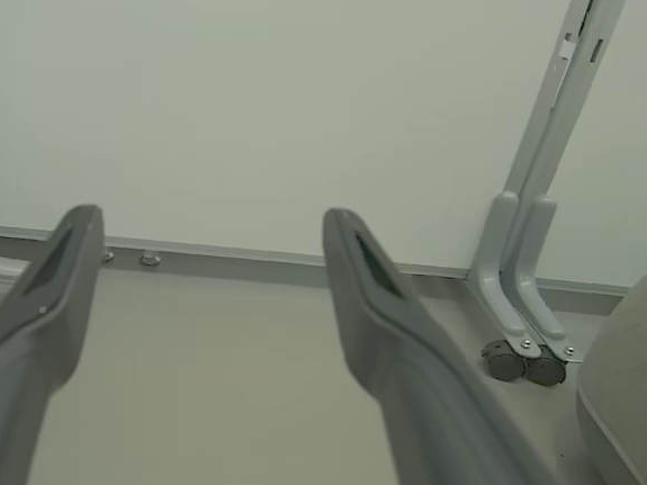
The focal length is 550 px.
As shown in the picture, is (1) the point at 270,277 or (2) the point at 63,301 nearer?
(2) the point at 63,301

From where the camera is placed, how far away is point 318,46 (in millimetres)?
814

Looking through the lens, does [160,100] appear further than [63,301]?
Yes

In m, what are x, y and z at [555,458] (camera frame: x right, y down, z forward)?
(0.302, 0.287, 0.839)

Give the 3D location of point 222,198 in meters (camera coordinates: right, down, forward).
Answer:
(-0.167, -0.072, 0.910)

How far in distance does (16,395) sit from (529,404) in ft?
3.068

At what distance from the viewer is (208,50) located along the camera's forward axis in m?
0.779

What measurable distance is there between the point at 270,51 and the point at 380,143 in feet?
0.770

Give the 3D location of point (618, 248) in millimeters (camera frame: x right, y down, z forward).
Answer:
(510, 6, 1106)

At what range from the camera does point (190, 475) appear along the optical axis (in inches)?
26.12

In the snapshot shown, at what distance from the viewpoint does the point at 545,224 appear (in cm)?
103.2

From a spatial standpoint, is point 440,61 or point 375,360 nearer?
point 375,360

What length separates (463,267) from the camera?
1072 millimetres

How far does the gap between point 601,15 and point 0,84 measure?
899 mm

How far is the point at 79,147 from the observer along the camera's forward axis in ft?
2.664

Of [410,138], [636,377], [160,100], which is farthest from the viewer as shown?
[410,138]

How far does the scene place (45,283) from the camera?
83 mm

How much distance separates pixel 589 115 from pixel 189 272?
0.703 meters

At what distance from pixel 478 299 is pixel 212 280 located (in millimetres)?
458

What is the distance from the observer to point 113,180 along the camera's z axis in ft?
2.798

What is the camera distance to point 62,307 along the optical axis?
0.079m

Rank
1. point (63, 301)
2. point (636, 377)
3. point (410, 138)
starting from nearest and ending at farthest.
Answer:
point (63, 301)
point (636, 377)
point (410, 138)

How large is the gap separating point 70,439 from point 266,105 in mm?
545
